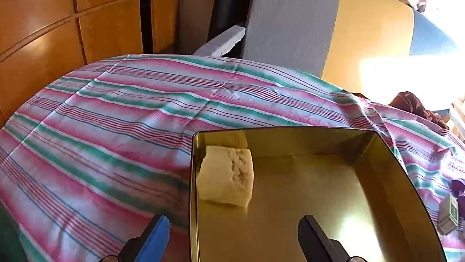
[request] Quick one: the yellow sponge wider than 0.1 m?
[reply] no
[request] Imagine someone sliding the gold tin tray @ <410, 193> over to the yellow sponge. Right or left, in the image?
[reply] left
